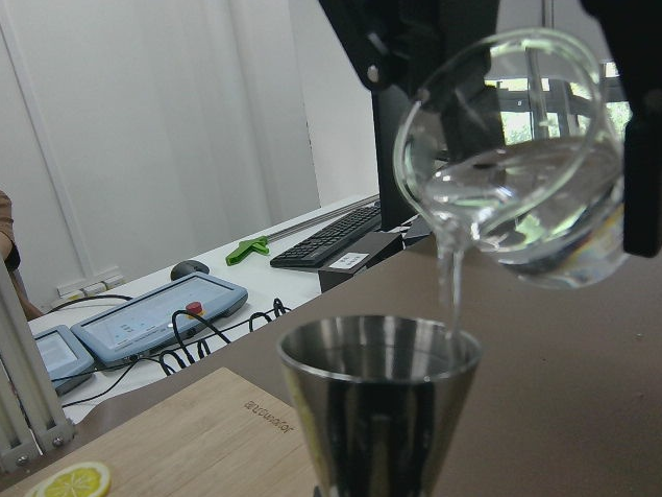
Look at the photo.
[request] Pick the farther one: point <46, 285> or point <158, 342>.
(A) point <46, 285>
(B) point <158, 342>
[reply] A
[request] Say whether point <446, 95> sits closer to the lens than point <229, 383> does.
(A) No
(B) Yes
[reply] B
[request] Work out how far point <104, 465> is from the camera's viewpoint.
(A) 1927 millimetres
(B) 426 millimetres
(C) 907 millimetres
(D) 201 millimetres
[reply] B
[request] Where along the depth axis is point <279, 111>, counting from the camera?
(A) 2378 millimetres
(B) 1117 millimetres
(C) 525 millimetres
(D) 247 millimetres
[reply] A
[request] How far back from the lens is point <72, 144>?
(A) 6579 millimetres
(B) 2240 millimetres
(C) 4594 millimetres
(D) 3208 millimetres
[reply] B
